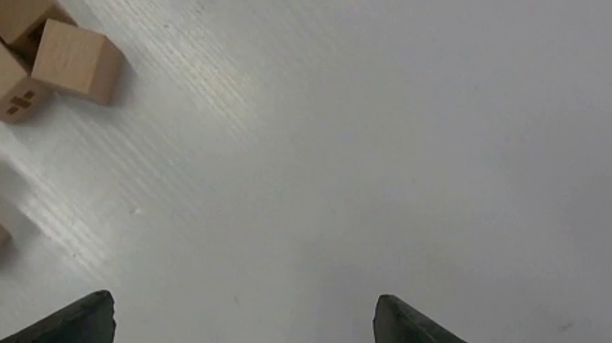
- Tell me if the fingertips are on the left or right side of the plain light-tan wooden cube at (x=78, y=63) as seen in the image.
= right
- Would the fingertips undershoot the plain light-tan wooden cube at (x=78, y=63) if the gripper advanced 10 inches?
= no
